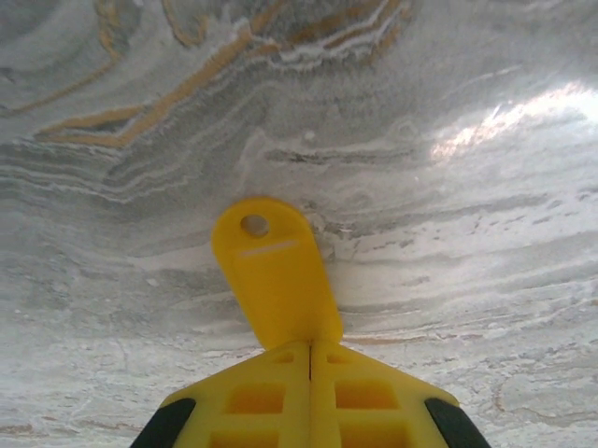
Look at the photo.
In this image, the depth of the yellow tag located at (264, 247) is roughly 79 millimetres.
Measured sideways from the fingers, the position of the yellow tag located at (264, 247) is 10 millimetres to the left.
The up/down move of the end effector in its own frame that lines it up with the yellow tag located at (264, 247) is 33 millimetres up.
